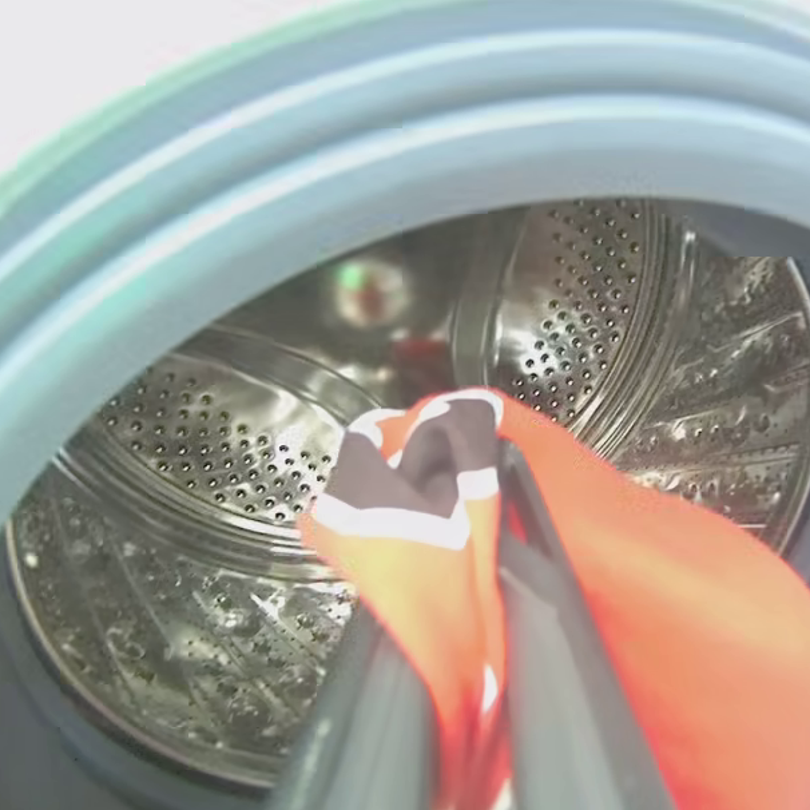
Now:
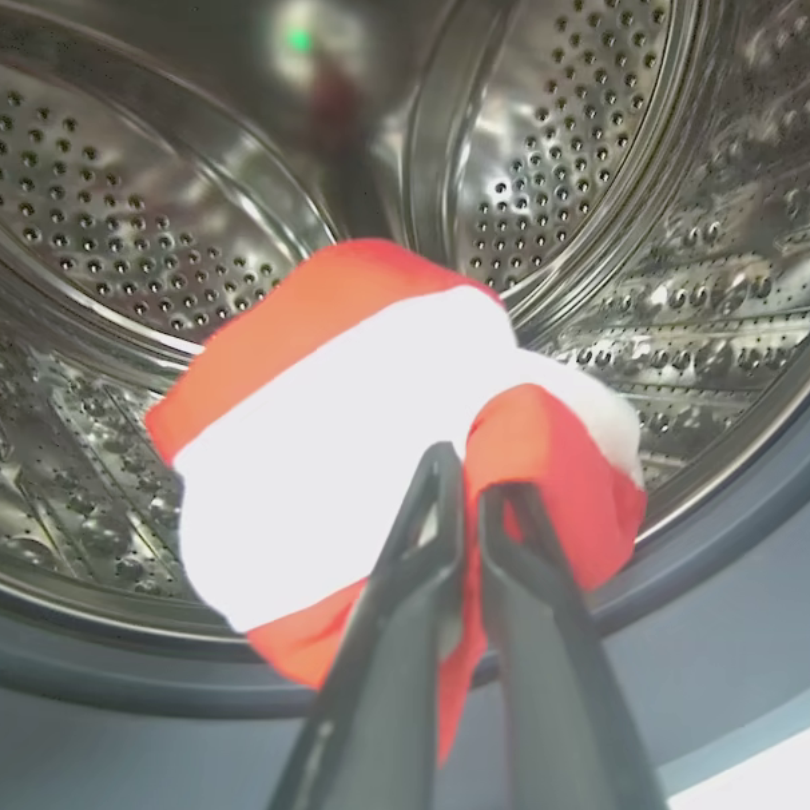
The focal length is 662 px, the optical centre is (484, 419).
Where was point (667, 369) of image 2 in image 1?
[697, 498]
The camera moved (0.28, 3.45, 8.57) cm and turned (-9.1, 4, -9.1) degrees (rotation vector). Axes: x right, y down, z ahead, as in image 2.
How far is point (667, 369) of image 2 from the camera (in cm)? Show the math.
Match in image 1: (697, 498)
Lens distortion: small
Without the rotation = (697, 498) rotated by (9.1, -4, 9.1) degrees = (639, 420)
Disparity in y = 420 - 369 = 51 px
Pixels from centre = 420 - 419 = 1 px
Depth = (focal length · move down - pixels from centre · move ahead) / disparity = (662 · 3.45 - 1 · 8.57) / 51 = (2283.9 - 8.57) / 51 = 2275.33 / 51 = 44.6 cm
